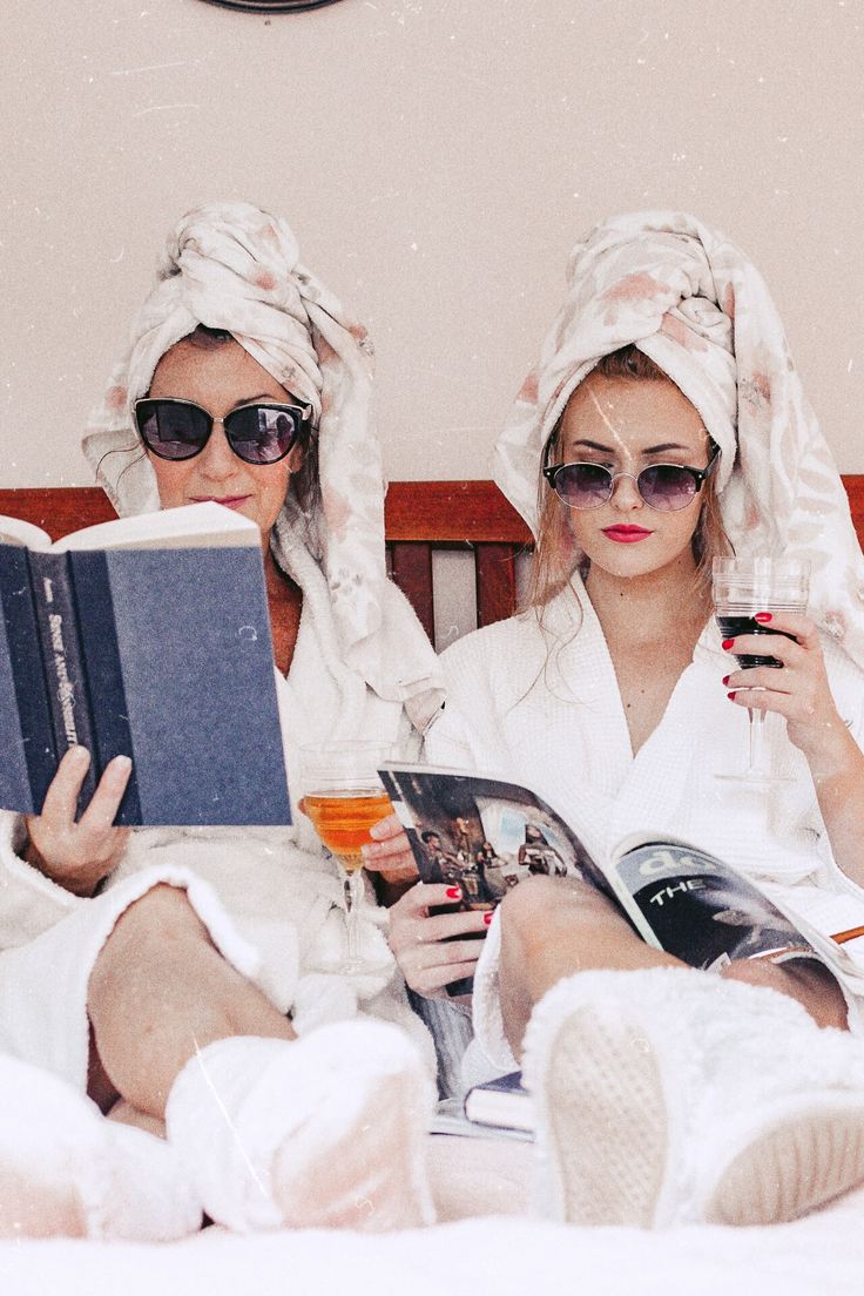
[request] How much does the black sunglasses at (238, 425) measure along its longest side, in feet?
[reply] Estimated 0.5 ft.
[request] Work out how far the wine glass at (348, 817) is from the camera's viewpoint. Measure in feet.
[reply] Somewhere near 5.3 ft.
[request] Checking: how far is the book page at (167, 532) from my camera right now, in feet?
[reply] About 4.9 ft from the camera.
